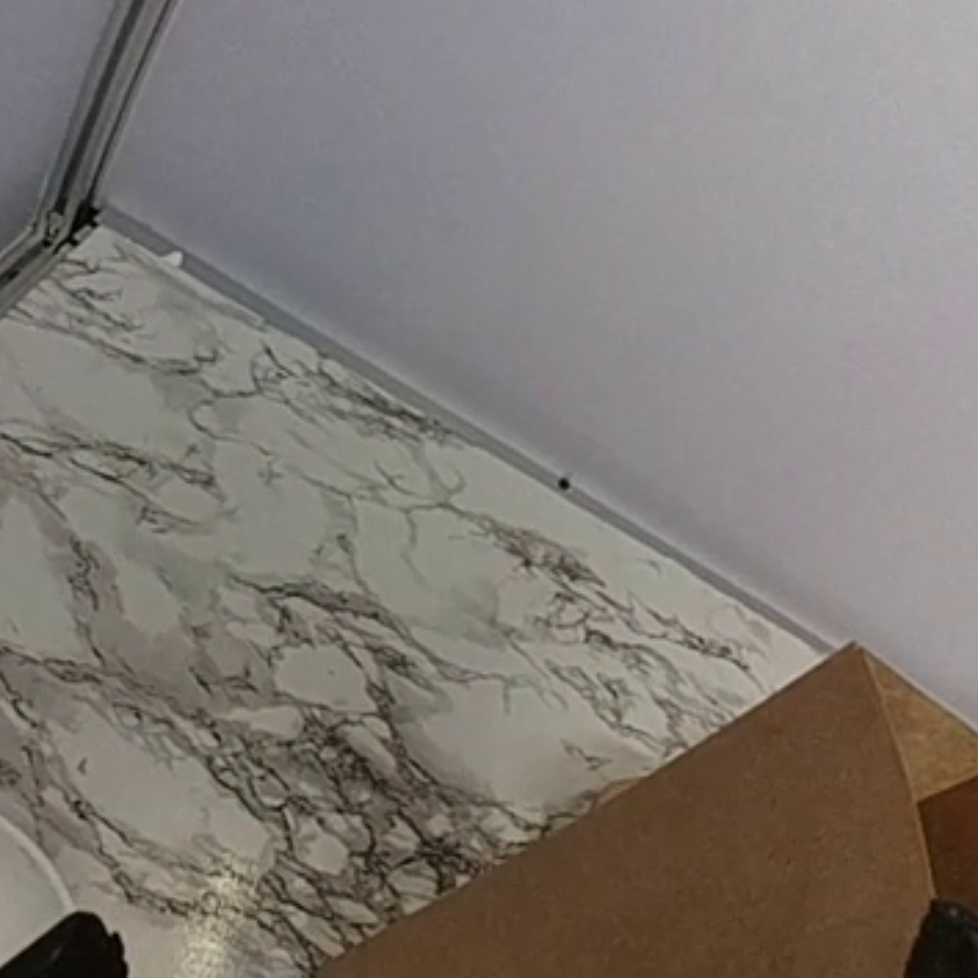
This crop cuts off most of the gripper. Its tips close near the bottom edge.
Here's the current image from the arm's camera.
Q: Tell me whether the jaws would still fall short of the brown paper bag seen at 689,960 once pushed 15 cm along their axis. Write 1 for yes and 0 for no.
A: 0
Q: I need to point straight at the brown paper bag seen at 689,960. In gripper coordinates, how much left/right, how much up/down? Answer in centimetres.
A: 4.1 to the right / 9.3 down
